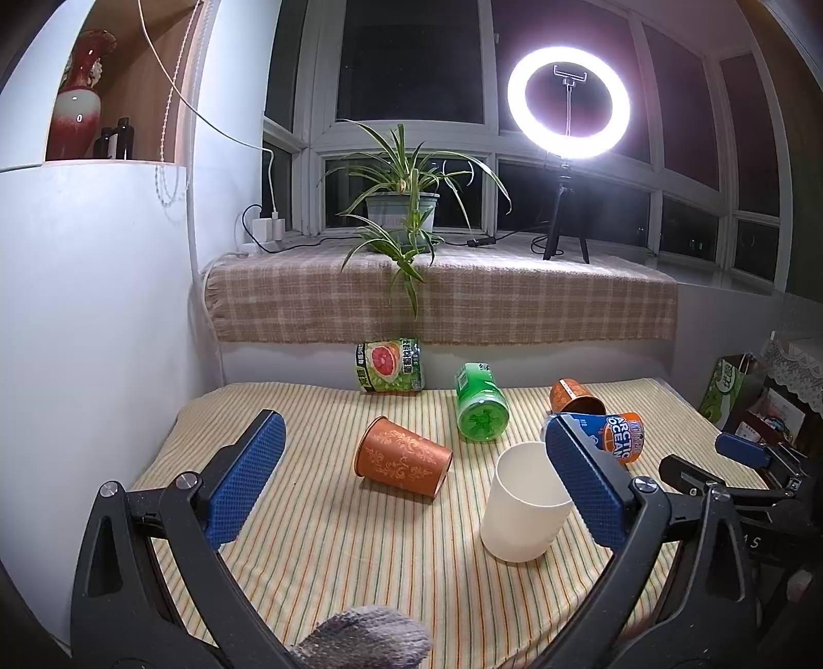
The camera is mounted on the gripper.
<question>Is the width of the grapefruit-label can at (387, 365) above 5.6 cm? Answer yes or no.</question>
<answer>Yes</answer>
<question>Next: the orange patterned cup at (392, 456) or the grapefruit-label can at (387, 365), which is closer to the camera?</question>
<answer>The orange patterned cup, it seems.</answer>
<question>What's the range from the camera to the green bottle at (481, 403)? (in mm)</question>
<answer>Estimated at 361 mm.</answer>
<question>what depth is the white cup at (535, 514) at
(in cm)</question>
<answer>About 18.1 cm from the camera.</answer>
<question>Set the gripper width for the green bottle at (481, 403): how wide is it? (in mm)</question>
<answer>Best guess: 59 mm.</answer>
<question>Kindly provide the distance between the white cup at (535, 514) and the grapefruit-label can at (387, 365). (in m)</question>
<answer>0.313 m or so.</answer>
